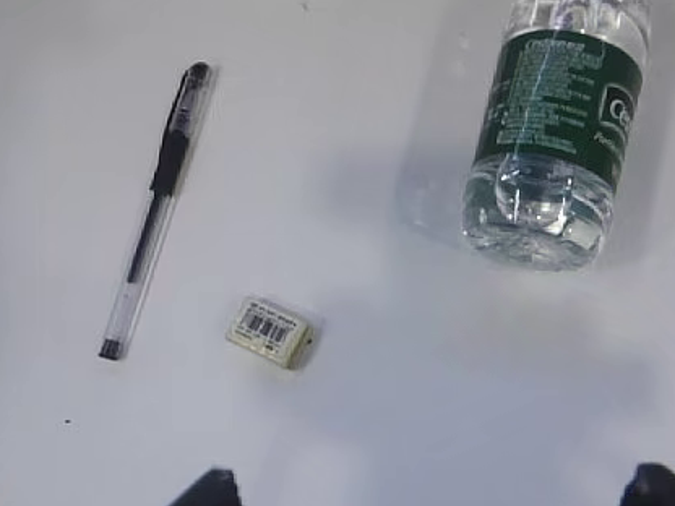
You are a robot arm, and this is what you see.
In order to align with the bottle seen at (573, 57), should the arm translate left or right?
right
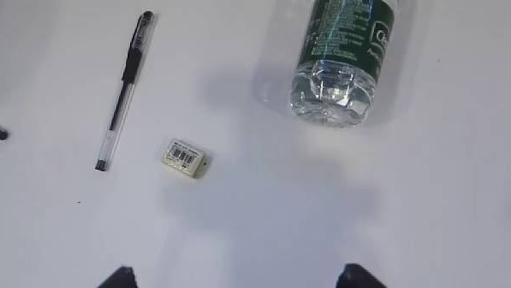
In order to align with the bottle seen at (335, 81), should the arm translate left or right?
right
